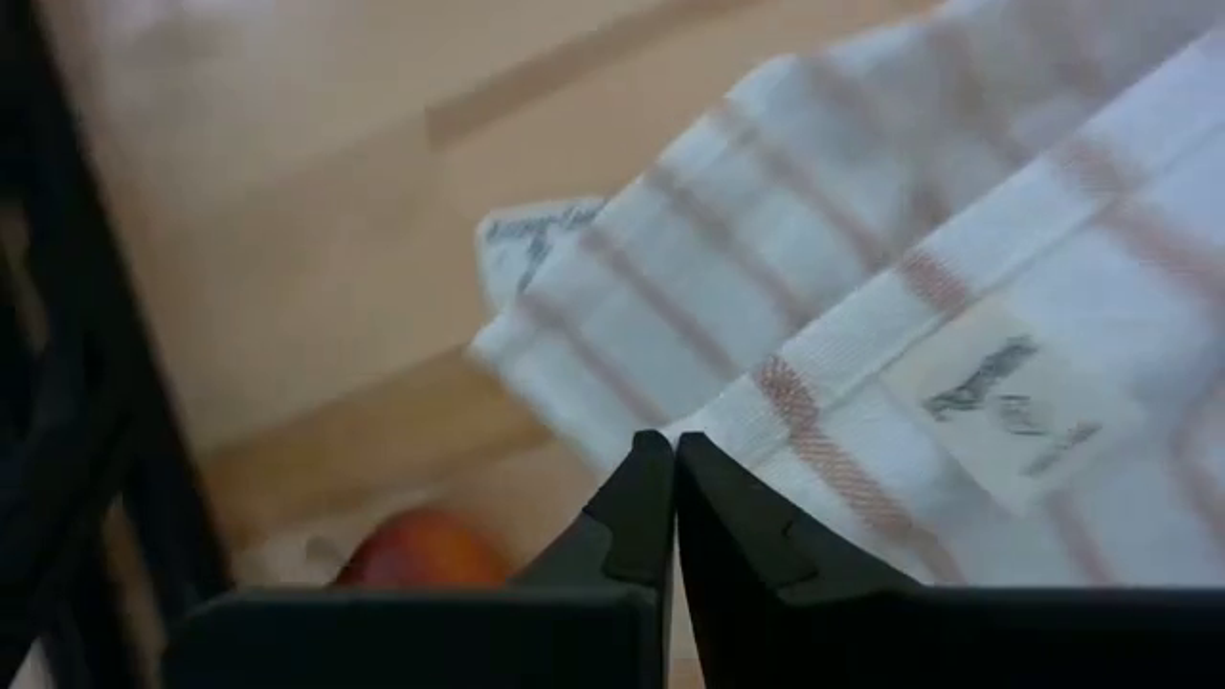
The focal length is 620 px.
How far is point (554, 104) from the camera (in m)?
0.233
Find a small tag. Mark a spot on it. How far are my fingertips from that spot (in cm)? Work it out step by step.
Where the fingertips would meet: pixel (675, 459), depth ~ 11.0 cm
Small tag: pixel (1023, 414), depth ~ 21.1 cm
Forward = object depth - fingertip depth = 21.1 - 11.0 = 10.1 cm
Right of the fingertips ~ 12.9 cm
Down from the fingertips ~ 0.3 cm
Total distance = sqrt(forward**2 + right**2 + down**2) = sqrt(10.1**2 + 12.9**2 + 0.3**2) = 16.4 cm
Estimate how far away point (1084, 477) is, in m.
0.208
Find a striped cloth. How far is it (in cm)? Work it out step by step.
Pixel: (869, 133)
Edges: (766, 65), (903, 249)
Size in the image = sqrt((903 - 766)**2 + (249 - 65)**2) = 229 px
True size ~ 8.2 cm
Distance = focal length * true size / size in the image = 620 * 8.2 / 229 = 22.2 cm
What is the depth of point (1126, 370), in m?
0.206
